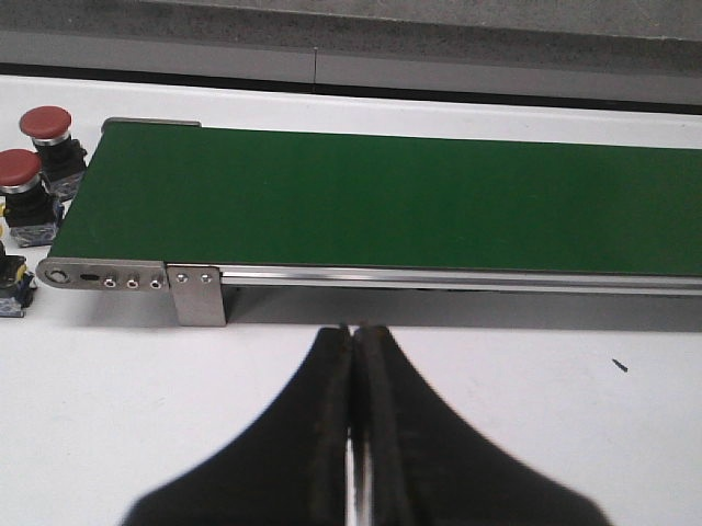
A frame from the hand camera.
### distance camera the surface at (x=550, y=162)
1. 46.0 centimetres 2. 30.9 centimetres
1

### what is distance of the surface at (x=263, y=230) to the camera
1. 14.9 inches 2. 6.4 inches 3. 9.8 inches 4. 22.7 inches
1

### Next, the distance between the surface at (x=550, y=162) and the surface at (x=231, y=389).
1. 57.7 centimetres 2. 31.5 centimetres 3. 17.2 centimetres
2

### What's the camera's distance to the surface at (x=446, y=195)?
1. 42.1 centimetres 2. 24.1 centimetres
1

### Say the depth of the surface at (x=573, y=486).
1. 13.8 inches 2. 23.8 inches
1

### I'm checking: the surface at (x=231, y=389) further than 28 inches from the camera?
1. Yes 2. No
2

